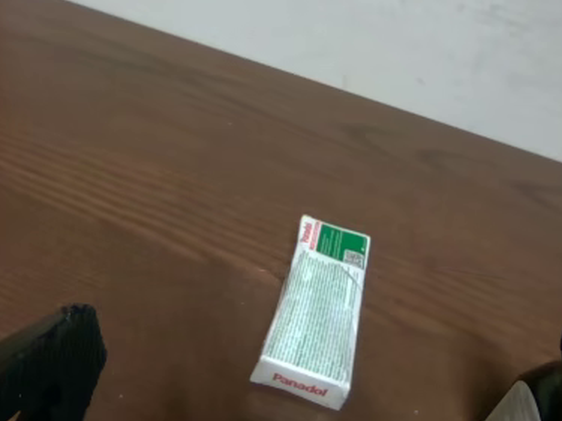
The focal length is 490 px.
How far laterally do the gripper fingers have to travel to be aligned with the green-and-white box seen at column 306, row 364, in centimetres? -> 0.8 cm to the left
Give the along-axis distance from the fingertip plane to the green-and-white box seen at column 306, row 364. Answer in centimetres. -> 10.6 cm
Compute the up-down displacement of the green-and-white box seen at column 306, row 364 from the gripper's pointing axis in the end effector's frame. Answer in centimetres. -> 13.5 cm down
